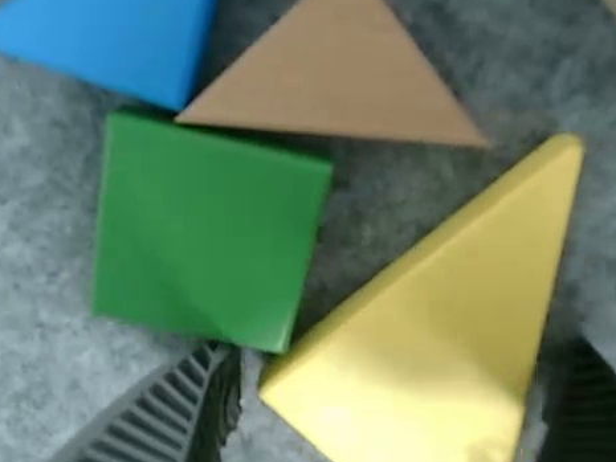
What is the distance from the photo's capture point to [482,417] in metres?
0.105

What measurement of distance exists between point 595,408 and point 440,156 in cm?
4.6

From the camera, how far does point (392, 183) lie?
10.0cm

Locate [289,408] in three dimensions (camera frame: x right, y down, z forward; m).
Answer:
(-0.003, 0.032, 0.105)

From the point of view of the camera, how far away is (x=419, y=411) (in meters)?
0.105

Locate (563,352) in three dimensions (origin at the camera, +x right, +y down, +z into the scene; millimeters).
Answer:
(47, 22, 109)

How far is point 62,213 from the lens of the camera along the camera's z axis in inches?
4.02

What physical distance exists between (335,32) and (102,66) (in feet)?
0.109

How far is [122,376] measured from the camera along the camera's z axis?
0.112 meters

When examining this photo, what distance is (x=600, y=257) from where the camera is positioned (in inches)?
4.07

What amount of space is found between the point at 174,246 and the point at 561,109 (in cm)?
6.5

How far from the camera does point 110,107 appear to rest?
3.80 inches

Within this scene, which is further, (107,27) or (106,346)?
(106,346)

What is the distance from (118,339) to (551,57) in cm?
8.7

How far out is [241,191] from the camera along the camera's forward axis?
3.59 inches

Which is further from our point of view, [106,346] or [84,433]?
[106,346]

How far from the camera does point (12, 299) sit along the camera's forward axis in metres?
0.107

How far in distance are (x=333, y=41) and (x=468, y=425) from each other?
0.070 m

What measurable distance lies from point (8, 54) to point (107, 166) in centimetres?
2.0

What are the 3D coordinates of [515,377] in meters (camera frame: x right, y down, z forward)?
(0.036, 0.026, 0.103)
